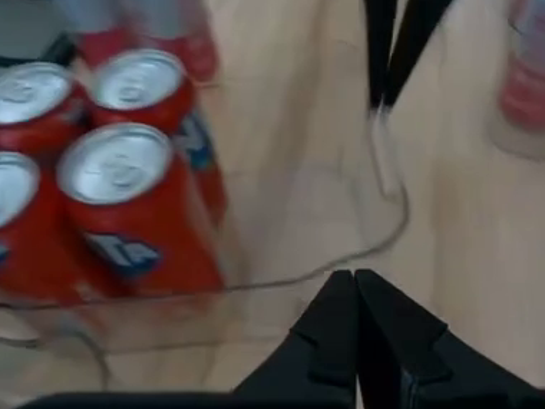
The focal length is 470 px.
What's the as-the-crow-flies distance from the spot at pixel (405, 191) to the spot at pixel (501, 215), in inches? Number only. 2.9
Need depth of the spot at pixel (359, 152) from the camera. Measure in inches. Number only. 15.5
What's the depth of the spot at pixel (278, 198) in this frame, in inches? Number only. 14.8
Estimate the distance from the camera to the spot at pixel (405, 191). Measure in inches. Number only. 14.3
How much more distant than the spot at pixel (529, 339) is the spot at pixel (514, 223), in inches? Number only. 2.1
